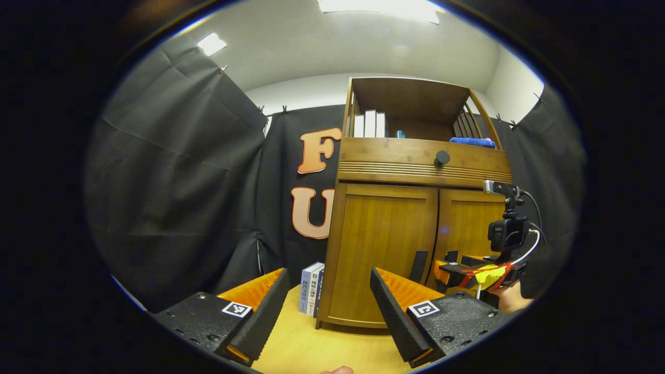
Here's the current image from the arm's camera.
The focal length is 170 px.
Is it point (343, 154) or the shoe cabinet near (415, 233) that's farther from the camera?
point (343, 154)
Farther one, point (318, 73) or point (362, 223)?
point (318, 73)
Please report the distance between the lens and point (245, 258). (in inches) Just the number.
32.8
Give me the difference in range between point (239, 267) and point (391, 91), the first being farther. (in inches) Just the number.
4.9
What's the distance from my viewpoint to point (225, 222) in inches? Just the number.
30.0
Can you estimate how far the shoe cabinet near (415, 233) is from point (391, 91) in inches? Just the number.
29.2
